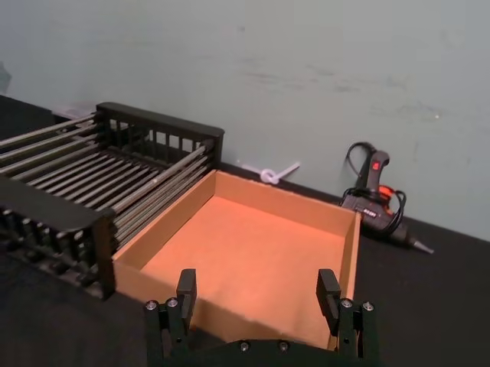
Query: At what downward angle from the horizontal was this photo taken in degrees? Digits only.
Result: 29
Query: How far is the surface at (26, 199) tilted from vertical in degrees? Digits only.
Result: 89
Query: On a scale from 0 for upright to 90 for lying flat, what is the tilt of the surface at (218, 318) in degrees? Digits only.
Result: 1
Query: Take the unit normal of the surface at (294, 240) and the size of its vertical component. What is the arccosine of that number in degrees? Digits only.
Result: 1
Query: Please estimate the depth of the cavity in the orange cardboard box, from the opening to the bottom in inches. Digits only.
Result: 1.5
